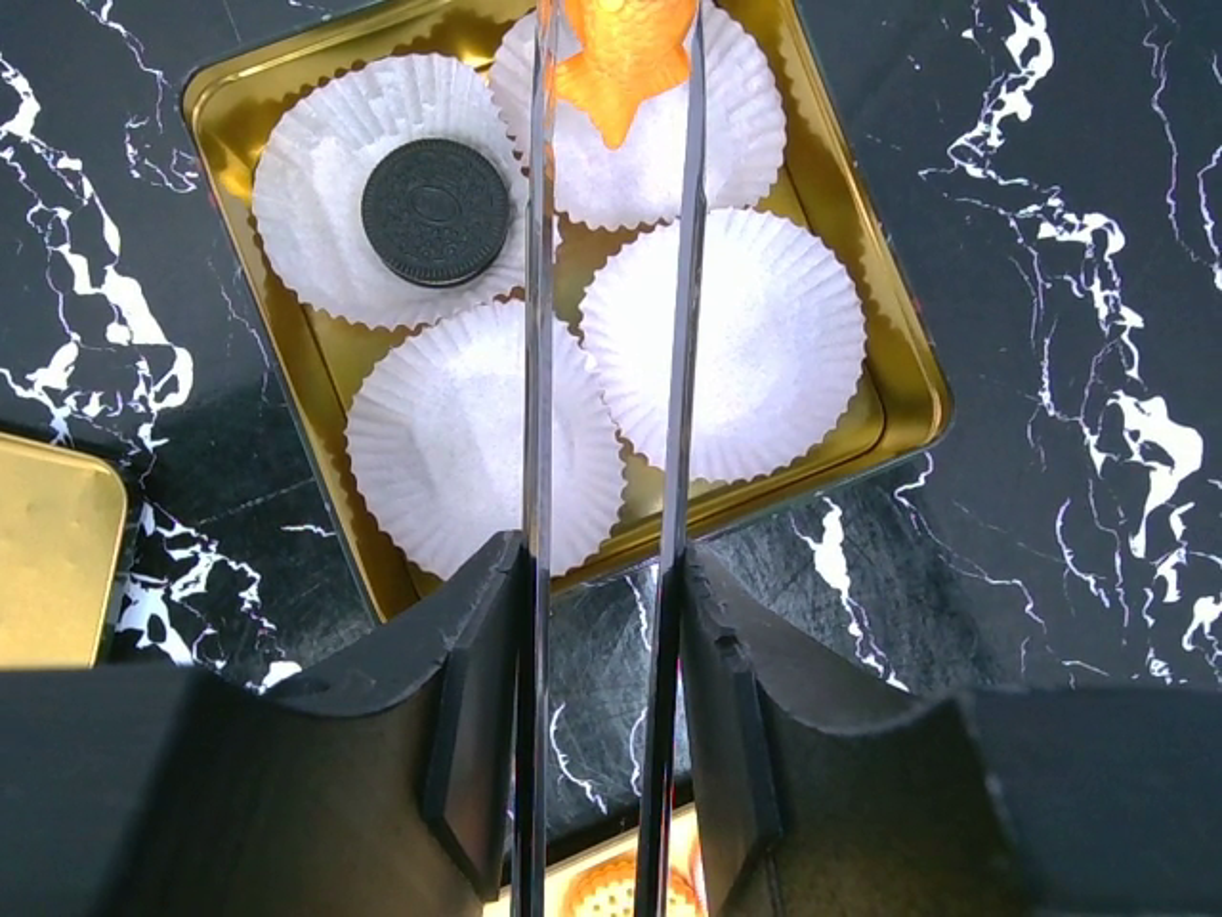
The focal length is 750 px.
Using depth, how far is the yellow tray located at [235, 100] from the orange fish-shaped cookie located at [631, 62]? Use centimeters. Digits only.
11.6
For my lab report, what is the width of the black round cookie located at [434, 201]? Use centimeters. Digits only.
4.7
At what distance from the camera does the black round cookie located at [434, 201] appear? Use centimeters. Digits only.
23.3
